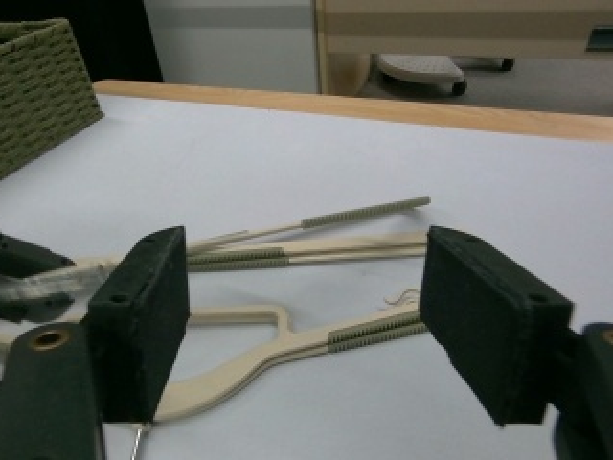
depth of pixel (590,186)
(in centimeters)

33.7 cm

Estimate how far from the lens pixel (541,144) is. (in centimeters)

38.8 cm

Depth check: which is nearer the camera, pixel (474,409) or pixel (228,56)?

Pixel (474,409)

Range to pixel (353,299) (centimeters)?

27.0 cm

